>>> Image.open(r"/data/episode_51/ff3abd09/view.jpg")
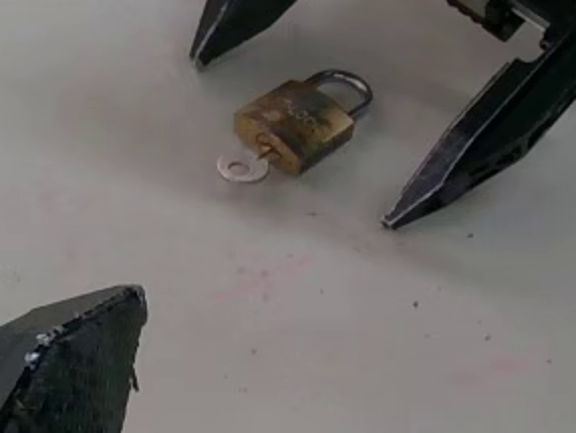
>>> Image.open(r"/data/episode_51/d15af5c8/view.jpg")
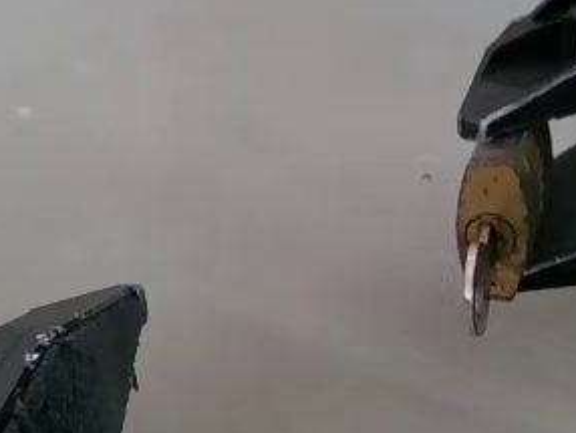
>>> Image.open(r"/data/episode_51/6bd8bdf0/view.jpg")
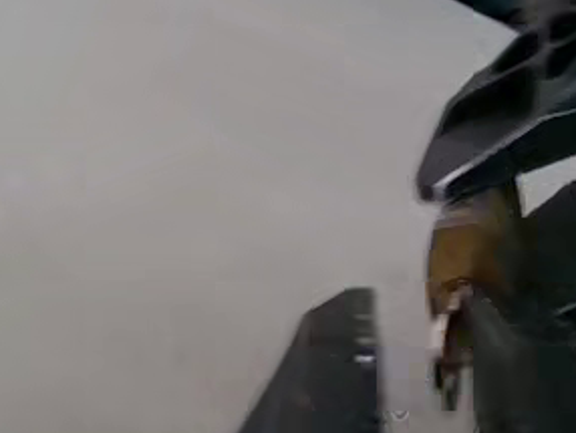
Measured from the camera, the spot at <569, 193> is 164 millimetres away.
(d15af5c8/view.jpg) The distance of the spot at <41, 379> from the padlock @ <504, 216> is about 68 millimetres.
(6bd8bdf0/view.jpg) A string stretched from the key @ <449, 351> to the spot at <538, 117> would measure 33 millimetres.
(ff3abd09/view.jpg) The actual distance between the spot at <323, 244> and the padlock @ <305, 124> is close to 37 millimetres.
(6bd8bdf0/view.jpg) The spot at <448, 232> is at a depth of 102 millimetres.
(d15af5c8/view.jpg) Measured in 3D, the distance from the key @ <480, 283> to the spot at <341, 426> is 95 millimetres.
